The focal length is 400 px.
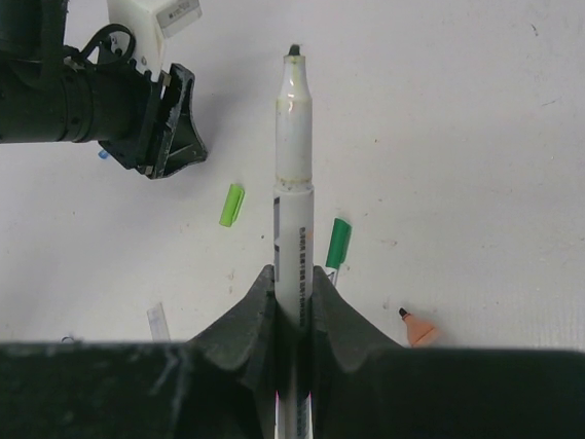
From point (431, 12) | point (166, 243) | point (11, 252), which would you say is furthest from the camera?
point (11, 252)

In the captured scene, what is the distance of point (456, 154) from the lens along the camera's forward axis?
0.316 metres

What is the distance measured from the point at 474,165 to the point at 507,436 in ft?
1.018

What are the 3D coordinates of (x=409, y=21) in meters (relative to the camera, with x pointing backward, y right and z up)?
(-0.374, 0.110, 0.186)

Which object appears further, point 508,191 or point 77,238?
point 77,238

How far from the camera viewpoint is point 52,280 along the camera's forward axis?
0.487m

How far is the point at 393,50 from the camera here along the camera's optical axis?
0.372 metres

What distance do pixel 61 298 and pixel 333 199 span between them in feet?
1.146

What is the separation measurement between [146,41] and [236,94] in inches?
6.08

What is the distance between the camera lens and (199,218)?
413 millimetres

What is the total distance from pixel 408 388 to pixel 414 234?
0.292 m

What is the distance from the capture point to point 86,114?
292mm

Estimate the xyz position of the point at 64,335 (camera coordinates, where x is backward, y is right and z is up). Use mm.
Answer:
(-449, -258, -131)

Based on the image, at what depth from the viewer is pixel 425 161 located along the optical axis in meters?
0.326

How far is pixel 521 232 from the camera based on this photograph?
0.278m

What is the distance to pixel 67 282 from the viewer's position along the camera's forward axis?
18.67 inches

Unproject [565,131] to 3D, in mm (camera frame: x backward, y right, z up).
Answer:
(-286, 199, 64)

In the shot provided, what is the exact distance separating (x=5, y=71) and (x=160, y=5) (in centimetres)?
10.8

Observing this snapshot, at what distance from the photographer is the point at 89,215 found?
49.3 cm

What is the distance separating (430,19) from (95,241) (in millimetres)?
430

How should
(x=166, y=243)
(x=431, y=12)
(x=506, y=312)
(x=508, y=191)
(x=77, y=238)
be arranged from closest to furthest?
1. (x=506, y=312)
2. (x=508, y=191)
3. (x=431, y=12)
4. (x=166, y=243)
5. (x=77, y=238)

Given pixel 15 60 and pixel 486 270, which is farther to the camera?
pixel 486 270

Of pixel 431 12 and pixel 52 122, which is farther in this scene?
pixel 431 12
